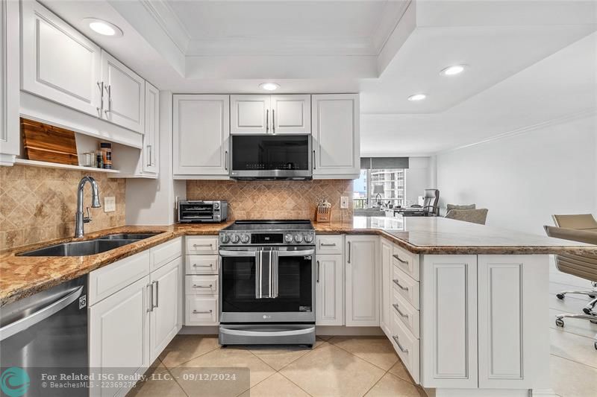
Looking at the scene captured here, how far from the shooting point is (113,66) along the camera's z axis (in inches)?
73.0

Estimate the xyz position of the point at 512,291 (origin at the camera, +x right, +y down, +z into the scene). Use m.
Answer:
(1.18, 0.52, 1.49)

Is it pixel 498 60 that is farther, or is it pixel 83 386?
pixel 498 60

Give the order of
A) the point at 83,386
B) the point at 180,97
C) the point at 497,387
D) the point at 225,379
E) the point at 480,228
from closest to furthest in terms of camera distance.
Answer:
the point at 83,386 < the point at 497,387 < the point at 225,379 < the point at 480,228 < the point at 180,97

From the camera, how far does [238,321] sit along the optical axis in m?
2.20

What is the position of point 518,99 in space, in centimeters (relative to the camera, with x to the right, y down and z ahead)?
(275, -124, 337)

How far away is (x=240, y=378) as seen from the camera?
181 centimetres

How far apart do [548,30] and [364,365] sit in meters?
2.49

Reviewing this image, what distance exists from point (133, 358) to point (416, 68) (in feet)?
9.03

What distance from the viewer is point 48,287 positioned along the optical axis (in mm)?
1006

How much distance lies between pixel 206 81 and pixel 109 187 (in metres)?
1.25

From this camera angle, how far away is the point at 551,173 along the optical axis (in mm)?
4906

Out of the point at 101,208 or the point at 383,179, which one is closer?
the point at 101,208

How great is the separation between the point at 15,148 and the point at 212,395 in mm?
1674

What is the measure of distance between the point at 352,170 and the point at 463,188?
6.67 m

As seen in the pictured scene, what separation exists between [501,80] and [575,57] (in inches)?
21.1

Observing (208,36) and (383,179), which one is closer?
(208,36)

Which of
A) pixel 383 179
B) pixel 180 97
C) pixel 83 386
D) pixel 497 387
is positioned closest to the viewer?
pixel 83 386

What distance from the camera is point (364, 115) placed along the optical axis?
3.72m

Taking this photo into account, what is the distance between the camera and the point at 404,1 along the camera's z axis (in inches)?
65.7

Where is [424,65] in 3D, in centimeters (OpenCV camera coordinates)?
(97, -102, 205)

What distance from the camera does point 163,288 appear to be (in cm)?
194

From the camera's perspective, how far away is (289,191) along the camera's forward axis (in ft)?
9.71
